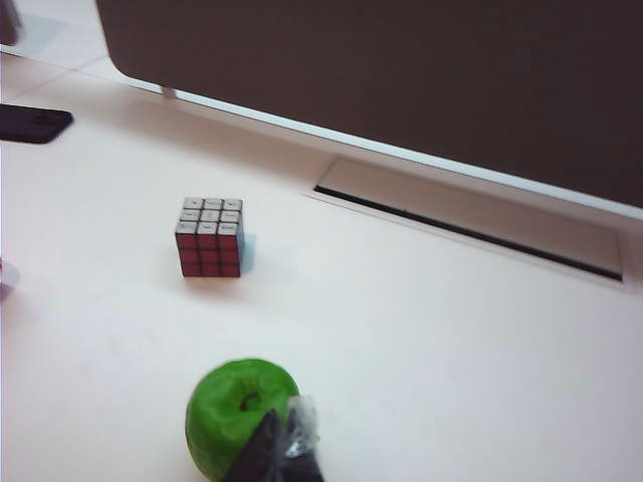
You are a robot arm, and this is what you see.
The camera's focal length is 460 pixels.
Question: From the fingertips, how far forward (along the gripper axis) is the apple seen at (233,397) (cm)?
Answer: 13.4 centimeters

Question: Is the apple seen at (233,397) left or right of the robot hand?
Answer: Left

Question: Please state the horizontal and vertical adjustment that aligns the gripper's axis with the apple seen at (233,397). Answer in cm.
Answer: Left: 5.4 centimeters; down: 15.8 centimeters

